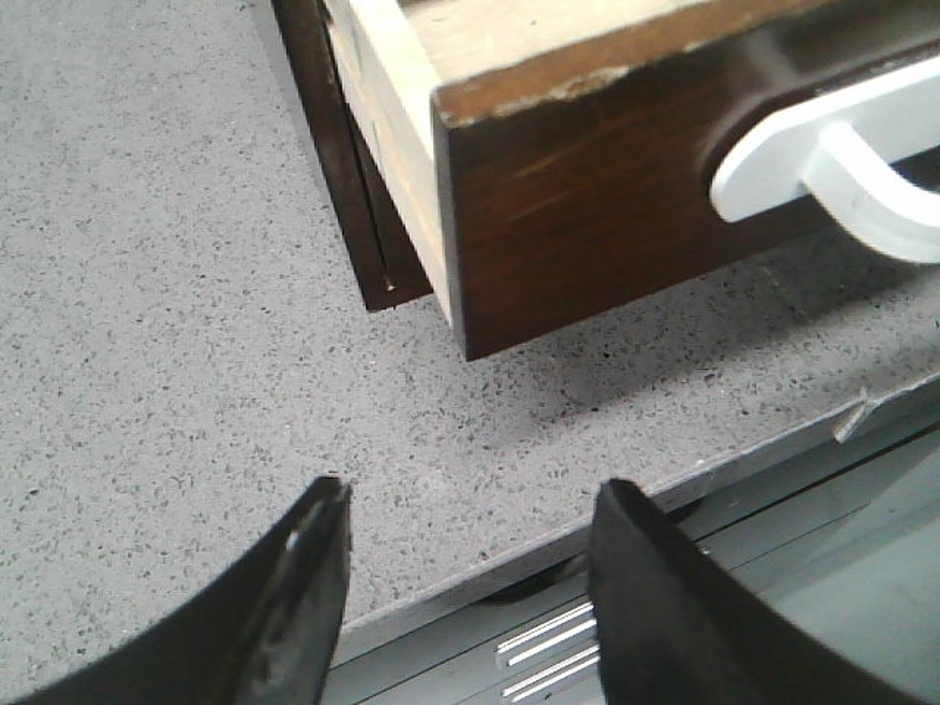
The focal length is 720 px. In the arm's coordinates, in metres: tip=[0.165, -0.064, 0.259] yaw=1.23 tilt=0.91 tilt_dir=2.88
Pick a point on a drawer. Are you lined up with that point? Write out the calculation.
Drawer: at (547, 138)
Spot straight below the gripper: (496, 655)
Gap right in the picture: about 0.013 m
Gap up in the picture: about 0.056 m
Picture right, in the arm's axes = (cos(yaw), sin(yaw)) = (cos(1.23), sin(1.23)) = (0.334, 0.942)
Picture up, in the arm's axes = (-sin(yaw), cos(yaw)) = (-0.942, 0.334)
Move = gap right * picture right + gap up * picture up = 0.013 * (0.334, 0.942) + 0.056 * (-0.942, 0.334) = (-0.048, 0.031) m
New position = tip + move = (0.165, -0.064) + (-0.048, 0.031) = (0.117, -0.033) m
Distance to move = sqrt((-0.048)^2 + 0.031^2) = 0.057 m
Lined up (within 0.02 m)? 0.057 >= 0.02, so no
